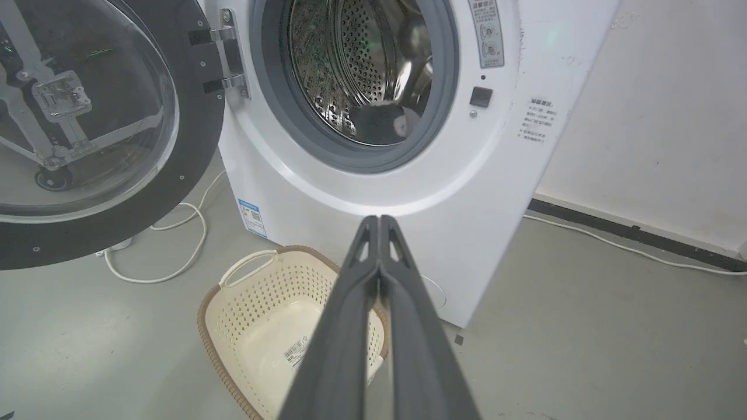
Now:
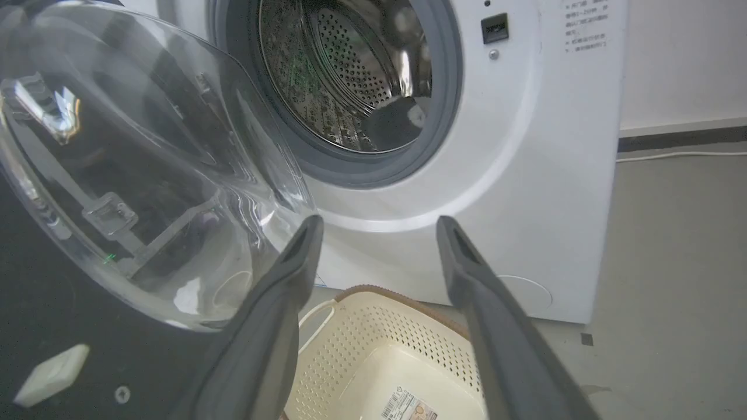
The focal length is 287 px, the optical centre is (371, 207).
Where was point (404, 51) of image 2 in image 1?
[409, 61]
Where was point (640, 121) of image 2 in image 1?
[561, 194]
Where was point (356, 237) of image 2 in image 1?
[313, 204]
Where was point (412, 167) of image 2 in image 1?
[383, 167]
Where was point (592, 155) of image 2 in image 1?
[508, 209]
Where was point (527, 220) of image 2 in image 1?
[451, 238]
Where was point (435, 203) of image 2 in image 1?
[386, 202]
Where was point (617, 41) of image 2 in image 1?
[549, 143]
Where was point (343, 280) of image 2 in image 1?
[284, 237]
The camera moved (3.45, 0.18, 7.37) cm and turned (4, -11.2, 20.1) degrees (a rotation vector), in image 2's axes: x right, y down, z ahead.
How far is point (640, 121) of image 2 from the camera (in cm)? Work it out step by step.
Same point in image 1: (561, 194)
Lens distortion: too large to triangulate
Estimated depth: about 68.6 cm
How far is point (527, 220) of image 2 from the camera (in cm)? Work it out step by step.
Same point in image 1: (451, 238)
Lens distortion: small
Corrected for the turn = (451, 238) rotated by (-4, 11.2, -20.1) degrees = (526, 219)
Disparity in x = 526 - 527 = -1 px, too small to triangulate
Estimated depth: about 35.7 cm
